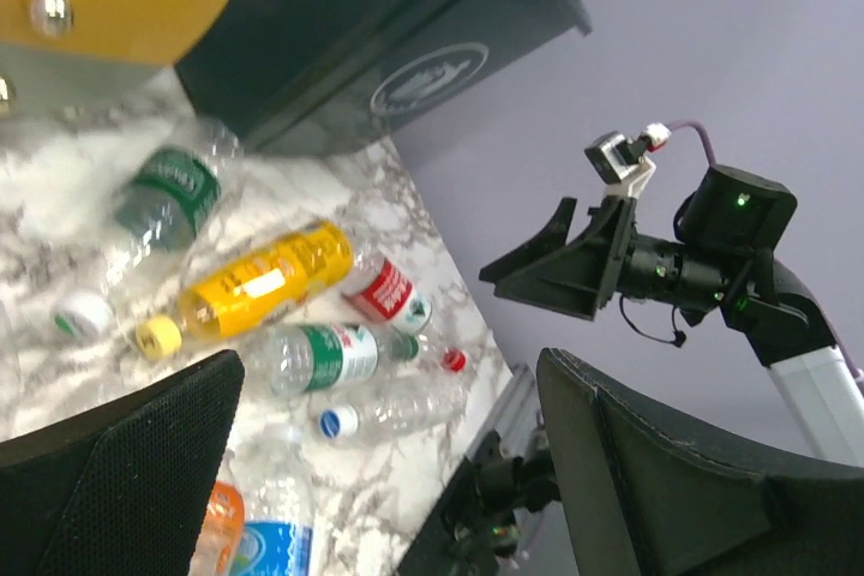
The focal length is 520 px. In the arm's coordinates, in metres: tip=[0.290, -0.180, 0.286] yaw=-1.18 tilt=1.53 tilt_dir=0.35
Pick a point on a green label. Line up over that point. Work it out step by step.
Green label: pixel (173, 173)
Where the gripper would land: (9, 516)
Gap right in the image: about -0.007 m (measured in the arm's xy plane; from this camera angle, the point appears right of the landing spot)
Gap up in the image: about 0.239 m
Image right, in the arm's axes = (cos(yaw), sin(yaw)) = (cos(-1.18), sin(-1.18)) = (0.381, -0.925)
Image up, in the arm's axes = (-sin(yaw), cos(yaw)) = (0.925, 0.381)
Move = gap right * image right + gap up * image up = -0.007 * (0.381, -0.925) + 0.239 * (0.925, 0.381) = (0.218, 0.098) m
Goal = tip + move = (0.290, -0.180) + (0.218, 0.098) = (0.508, -0.082) m
Distance to move = sqrt(0.218^2 + 0.098^2) = 0.239 m
Lined up to begin with (within 0.02 m)? 0.239 >= 0.02, so no
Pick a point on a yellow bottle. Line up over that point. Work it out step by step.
Yellow bottle: pixel (264, 285)
Where the gripper would land: (9, 516)
Gap right in the image: about 0.093 m
Gap up in the image: about 0.192 m
Image right, in the arm's axes = (cos(yaw), sin(yaw)) = (cos(-1.18), sin(-1.18)) = (0.381, -0.925)
Image up, in the arm's axes = (-sin(yaw), cos(yaw)) = (0.925, 0.381)
Move = gap right * image right + gap up * image up = 0.093 * (0.381, -0.925) + 0.192 * (0.925, 0.381) = (0.213, -0.013) m
Goal = tip + move = (0.290, -0.180) + (0.213, -0.013) = (0.503, -0.193) m
Distance to move = sqrt(0.213^2 + (-0.013)^2) = 0.213 m
Lined up to begin with (within 0.02 m)? 0.213 >= 0.02, so no
